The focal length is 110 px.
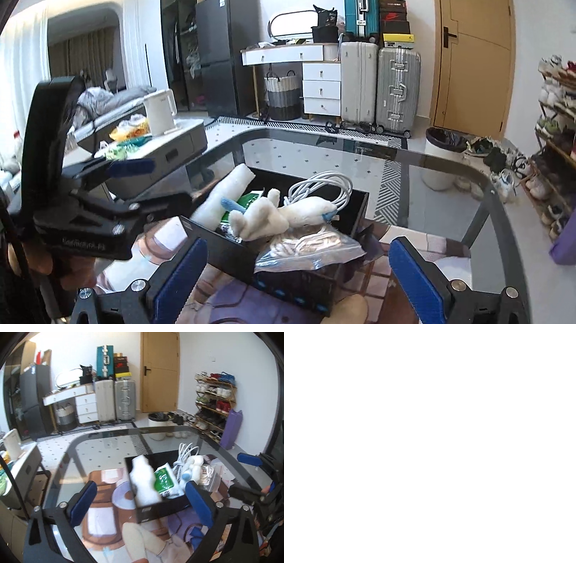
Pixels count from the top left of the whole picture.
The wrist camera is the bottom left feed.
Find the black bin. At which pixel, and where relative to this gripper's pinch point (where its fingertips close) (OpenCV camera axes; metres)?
(159, 506), offset (0.028, 0.051, 0.017)

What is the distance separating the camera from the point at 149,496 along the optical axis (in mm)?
155

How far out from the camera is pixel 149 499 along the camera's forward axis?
0.498 feet

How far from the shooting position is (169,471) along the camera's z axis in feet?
0.61

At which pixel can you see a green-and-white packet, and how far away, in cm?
(163, 480), 18.1 cm

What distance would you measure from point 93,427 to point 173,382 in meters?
1.97

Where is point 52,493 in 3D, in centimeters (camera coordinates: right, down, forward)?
(-24.7, 12.1, 20.9)

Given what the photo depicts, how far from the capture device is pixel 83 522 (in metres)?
0.16

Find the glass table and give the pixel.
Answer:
(99, 453)

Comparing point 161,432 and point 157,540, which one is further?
point 161,432

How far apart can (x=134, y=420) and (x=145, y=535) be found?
1903mm

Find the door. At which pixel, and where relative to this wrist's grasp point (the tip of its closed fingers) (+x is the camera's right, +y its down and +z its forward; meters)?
[159,371], offset (0.393, -1.728, 1.745)

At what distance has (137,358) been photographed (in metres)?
1.62

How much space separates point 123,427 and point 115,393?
58.6 cm

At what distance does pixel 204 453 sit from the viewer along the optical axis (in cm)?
39.1

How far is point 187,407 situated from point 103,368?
186.1 centimetres

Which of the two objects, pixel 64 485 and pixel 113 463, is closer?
pixel 64 485

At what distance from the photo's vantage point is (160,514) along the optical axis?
16.9cm

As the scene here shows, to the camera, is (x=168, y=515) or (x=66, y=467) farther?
(x=66, y=467)

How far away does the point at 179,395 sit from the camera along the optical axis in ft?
7.52

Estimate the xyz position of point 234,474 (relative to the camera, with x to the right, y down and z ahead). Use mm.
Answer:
(317, 84, 268)
